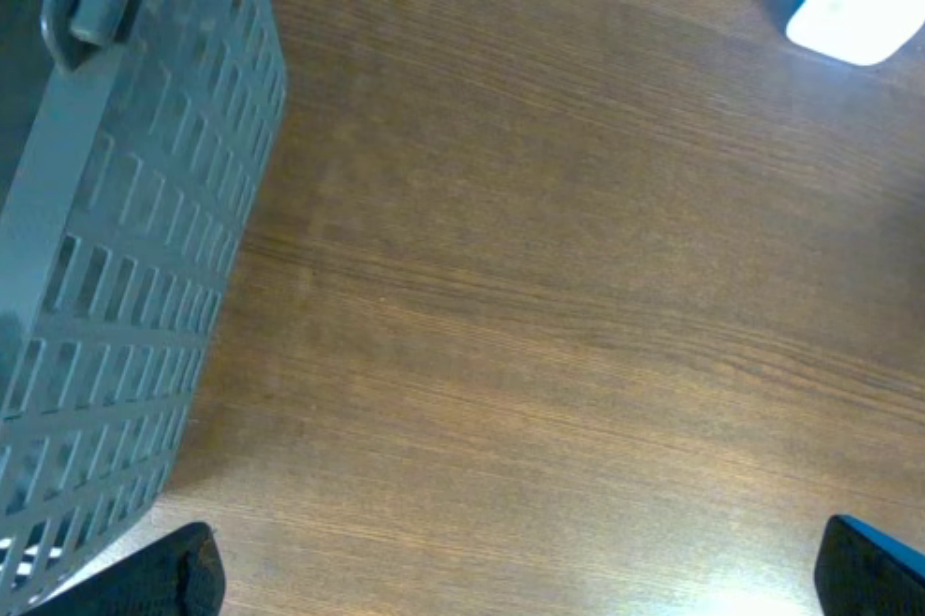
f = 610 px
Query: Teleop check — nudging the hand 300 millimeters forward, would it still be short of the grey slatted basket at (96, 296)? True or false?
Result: false
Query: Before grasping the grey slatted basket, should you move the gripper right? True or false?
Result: false
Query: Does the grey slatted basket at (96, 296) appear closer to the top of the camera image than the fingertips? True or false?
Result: true
